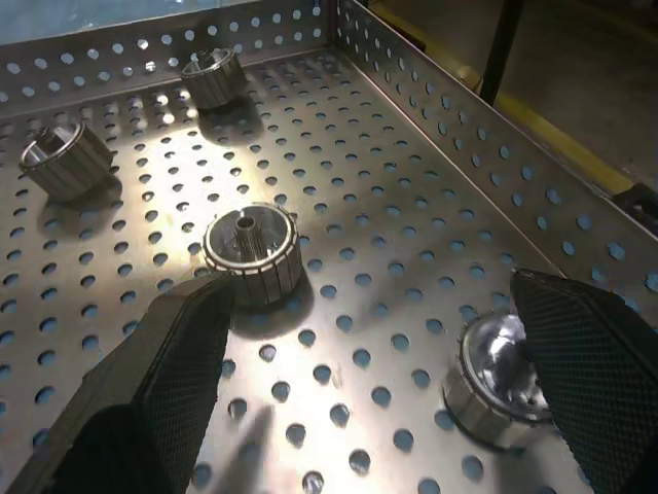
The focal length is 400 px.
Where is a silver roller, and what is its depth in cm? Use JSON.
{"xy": [213, 77], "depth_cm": 22.6}
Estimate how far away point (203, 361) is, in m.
0.08
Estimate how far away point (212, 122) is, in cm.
23.5
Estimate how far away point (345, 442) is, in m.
0.12
